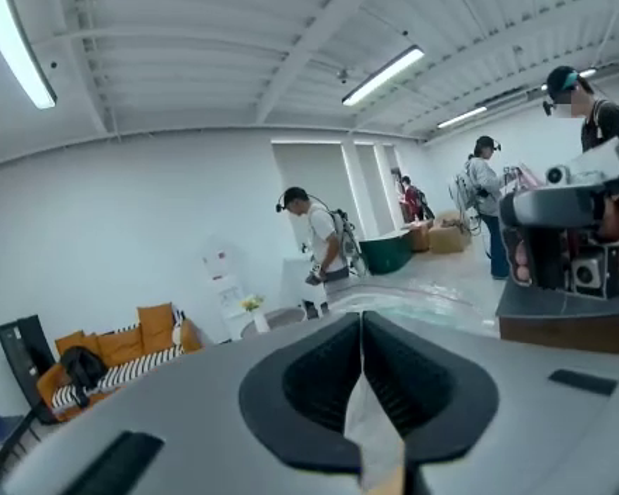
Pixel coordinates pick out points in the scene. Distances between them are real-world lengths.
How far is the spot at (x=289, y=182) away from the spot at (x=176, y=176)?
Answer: About 1.55 m
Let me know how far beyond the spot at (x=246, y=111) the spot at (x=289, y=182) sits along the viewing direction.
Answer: About 0.62 m
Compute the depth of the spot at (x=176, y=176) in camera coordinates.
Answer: About 2.38 m
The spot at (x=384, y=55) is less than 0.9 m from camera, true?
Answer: No
